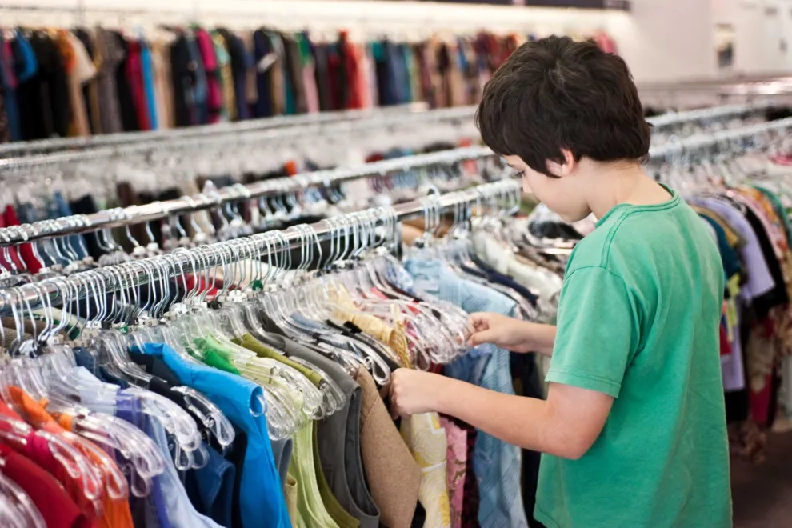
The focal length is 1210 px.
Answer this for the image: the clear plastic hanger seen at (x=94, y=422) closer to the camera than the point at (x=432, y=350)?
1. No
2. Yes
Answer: 2
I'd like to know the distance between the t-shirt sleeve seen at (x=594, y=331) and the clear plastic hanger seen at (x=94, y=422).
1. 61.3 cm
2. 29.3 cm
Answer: 1
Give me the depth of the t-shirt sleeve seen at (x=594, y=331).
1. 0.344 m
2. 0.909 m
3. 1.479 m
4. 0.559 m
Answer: 3
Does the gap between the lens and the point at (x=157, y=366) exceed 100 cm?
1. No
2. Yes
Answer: 2
